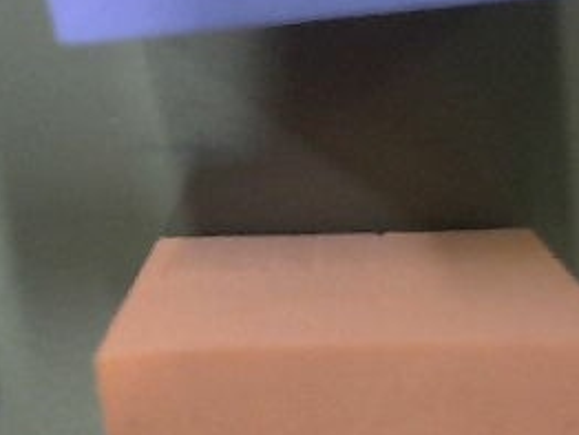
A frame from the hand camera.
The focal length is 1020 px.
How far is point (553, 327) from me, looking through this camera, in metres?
0.119 m
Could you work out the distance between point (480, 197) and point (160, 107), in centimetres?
5.4 cm
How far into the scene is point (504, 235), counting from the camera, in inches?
6.4 in
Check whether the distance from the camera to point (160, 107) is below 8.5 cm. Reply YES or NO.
NO
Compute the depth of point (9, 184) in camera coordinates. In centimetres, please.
16.9 cm
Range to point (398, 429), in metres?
0.117 m
